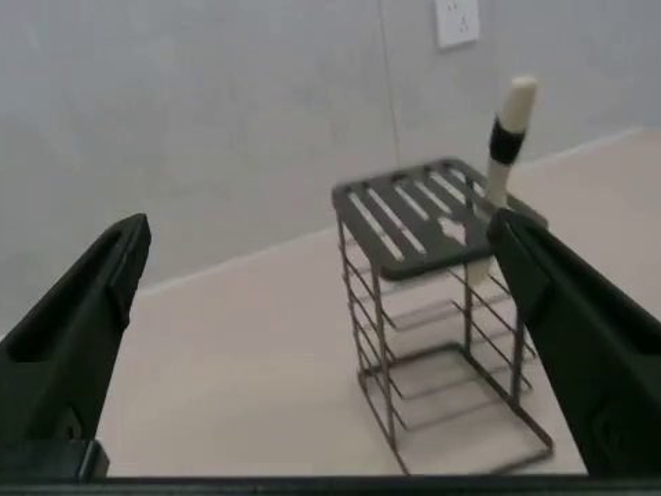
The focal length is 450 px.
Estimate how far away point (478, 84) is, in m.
0.85
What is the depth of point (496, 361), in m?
0.43
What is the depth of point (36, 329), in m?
0.08
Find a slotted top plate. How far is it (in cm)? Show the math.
Location: (404, 208)
Opposite edges: (352, 236), (488, 202)
Size in pixels = √((488 - 352)² + (236 - 202)²) = 140 px
Physical size ≈ 8.9 cm
Distance = focal length · physical size / size in pixels = 450 · 8.9 / 140 = 28.6 cm
